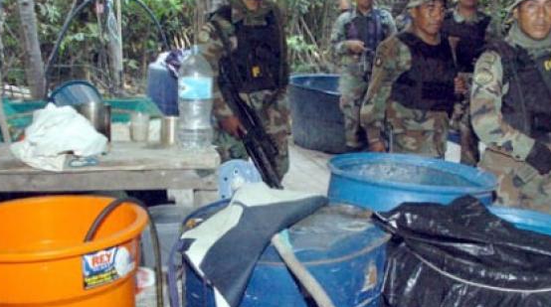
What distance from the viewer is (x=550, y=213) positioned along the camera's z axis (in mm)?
3224

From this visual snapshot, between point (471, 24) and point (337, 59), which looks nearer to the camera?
point (471, 24)

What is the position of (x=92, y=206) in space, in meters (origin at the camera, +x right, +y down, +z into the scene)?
(-0.60, 0.17, 2.04)

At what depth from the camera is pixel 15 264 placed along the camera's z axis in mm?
1568

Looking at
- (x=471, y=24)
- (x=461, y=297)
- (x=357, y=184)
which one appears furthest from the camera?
(x=471, y=24)

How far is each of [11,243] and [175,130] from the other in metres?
1.06

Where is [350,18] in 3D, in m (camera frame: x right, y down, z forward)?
(0.83, -1.48, 6.68)

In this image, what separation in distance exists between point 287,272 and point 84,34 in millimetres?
8121

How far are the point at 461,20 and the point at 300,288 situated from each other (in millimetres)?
3944

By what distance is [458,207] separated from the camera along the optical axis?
7.33 feet

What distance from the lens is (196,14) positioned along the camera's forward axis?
29.7 ft

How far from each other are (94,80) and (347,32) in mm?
4273

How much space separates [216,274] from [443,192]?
102cm

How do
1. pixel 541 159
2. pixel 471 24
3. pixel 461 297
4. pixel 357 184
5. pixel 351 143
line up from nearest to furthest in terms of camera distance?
pixel 461 297 < pixel 357 184 < pixel 541 159 < pixel 471 24 < pixel 351 143

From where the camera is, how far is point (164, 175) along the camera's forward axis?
2.46m

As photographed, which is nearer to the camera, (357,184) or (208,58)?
(357,184)

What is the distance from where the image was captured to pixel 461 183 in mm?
2733

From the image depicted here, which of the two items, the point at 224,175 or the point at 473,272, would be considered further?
the point at 224,175

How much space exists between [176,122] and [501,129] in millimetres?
1658

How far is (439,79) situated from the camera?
4.14 metres

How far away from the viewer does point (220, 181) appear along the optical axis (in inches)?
111

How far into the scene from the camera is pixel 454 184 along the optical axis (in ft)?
8.99

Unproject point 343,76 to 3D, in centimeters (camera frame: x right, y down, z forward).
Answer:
(72, -82, 640)
